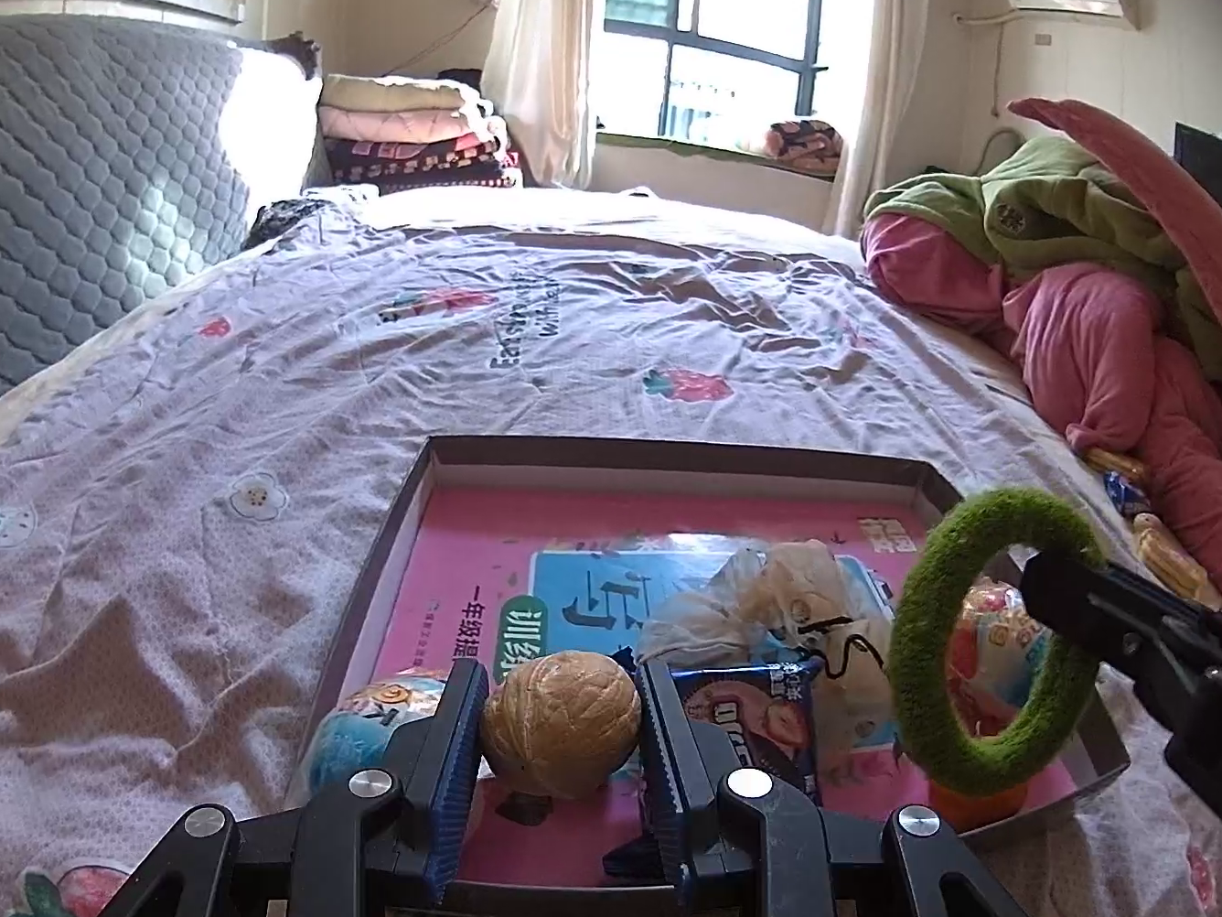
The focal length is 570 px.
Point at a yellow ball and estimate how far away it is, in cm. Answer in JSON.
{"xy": [562, 717], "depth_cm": 9.7}
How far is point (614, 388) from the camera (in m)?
0.412
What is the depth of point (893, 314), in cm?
60.2
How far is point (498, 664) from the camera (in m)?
0.213
